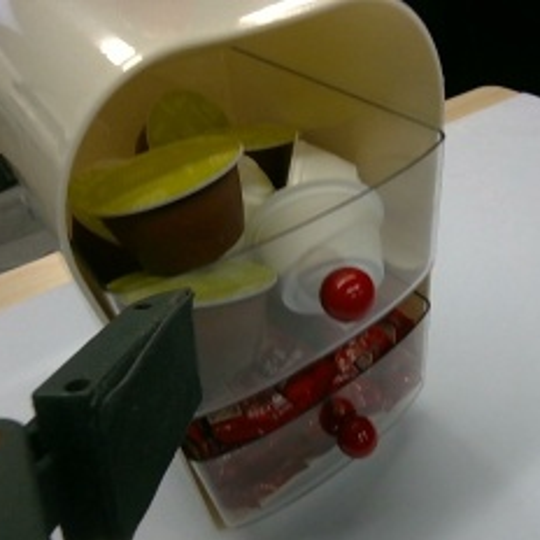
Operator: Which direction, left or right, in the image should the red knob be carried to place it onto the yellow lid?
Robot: Left
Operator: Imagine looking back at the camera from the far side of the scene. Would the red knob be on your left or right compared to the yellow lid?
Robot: Left
